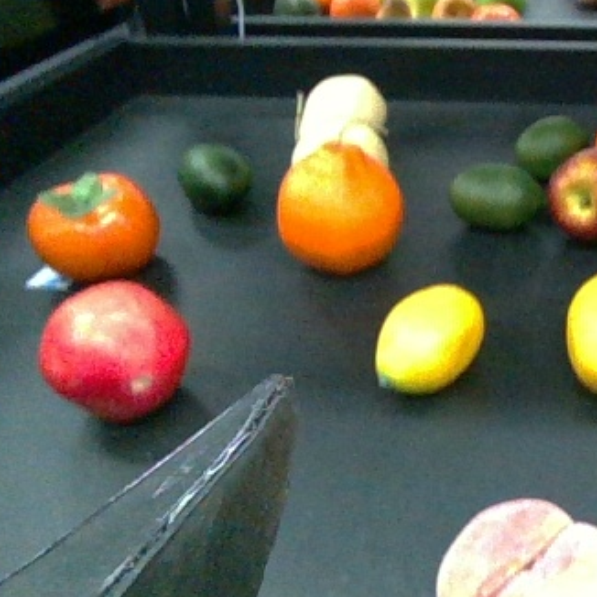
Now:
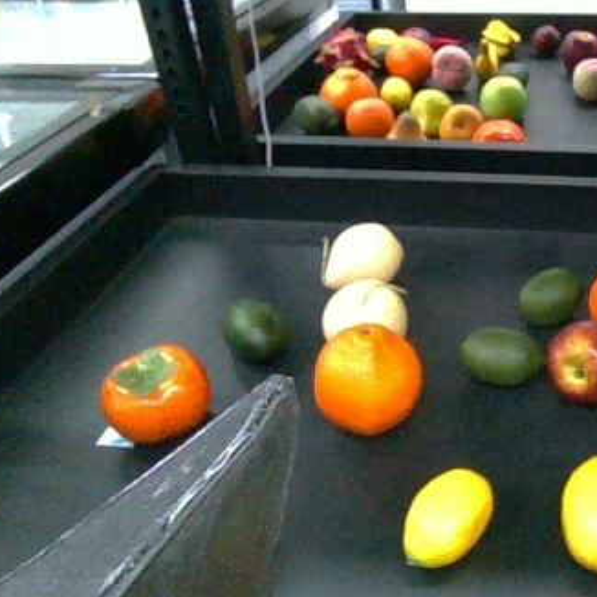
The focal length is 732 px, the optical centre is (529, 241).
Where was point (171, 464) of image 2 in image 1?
on the gripper
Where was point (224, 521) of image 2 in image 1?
on the gripper
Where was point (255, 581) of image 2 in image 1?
on the gripper
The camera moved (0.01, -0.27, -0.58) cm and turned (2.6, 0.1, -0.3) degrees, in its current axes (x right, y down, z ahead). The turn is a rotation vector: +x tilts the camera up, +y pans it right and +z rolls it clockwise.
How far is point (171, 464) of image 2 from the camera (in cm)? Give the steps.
Match in image 1: it moves with the camera, so can't triangulate
Depth by eye ≈ 7.9 cm
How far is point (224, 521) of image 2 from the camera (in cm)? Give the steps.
Match in image 1: it moves with the camera, so can't triangulate
Depth by eye ≈ 8.0 cm
